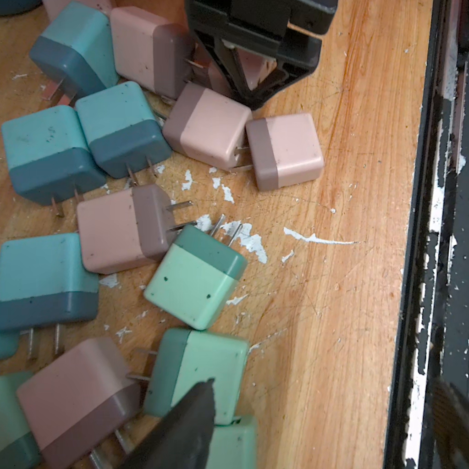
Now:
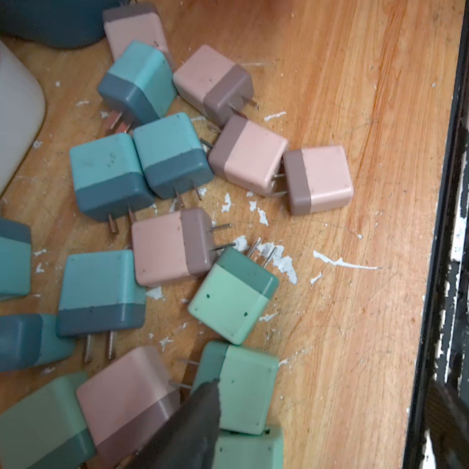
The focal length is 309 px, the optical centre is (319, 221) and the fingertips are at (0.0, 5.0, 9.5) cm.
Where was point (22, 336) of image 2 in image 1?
out of view
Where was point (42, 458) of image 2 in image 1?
out of view
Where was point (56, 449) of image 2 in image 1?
out of view
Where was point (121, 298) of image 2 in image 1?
[66, 286]
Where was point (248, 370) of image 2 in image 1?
[213, 357]
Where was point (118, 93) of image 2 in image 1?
[54, 59]
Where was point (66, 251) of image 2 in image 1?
[5, 240]
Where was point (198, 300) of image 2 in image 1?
[154, 285]
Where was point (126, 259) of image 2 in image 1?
[71, 243]
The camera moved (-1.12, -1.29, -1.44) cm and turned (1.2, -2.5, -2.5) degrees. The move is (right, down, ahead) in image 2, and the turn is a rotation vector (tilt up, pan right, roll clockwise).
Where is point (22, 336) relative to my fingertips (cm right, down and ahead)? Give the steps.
Same point in image 1: out of view, so can't triangulate
Estimated depth ≈ 16.0 cm
Right of the camera ≈ -15.5 cm
Down from the camera ≈ 5.6 cm
Offset = (right, down, depth) - fingertips = (-15.5, 5.6, 16.0) - (0.0, 5.0, 9.5) = (-15.5, 0.6, 6.5) cm
Would closing now pinch that exact spot? no
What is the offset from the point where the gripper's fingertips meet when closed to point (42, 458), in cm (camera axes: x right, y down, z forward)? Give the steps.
Same point in image 1: out of view, so can't triangulate
Estimated depth ≈ 16.1 cm
Right of the camera ≈ -14.5 cm
Down from the camera ≈ 11.6 cm
Offset = (right, down, depth) - fingertips = (-14.5, 11.6, 16.1) - (0.0, 5.0, 9.5) = (-14.5, 6.6, 6.6) cm
Would closing now pinch that exact spot? no
